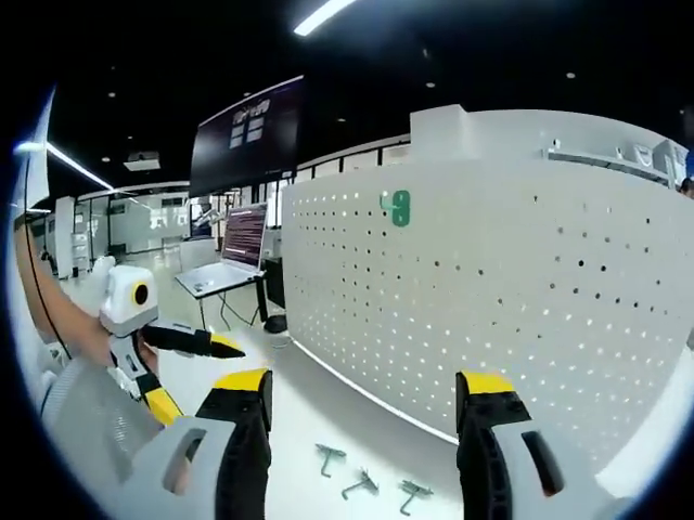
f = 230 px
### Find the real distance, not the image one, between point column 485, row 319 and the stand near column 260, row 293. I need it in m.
0.852 m or so.

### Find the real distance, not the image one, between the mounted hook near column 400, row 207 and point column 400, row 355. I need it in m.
0.198 m or so.

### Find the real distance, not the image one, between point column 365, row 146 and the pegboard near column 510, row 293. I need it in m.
4.269 m or so.

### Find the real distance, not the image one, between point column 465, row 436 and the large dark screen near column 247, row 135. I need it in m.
0.851 m or so.

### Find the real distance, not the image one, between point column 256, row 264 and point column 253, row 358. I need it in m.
0.365 m or so.

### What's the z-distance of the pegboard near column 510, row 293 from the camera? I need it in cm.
Roughly 18.9 cm from the viewpoint.

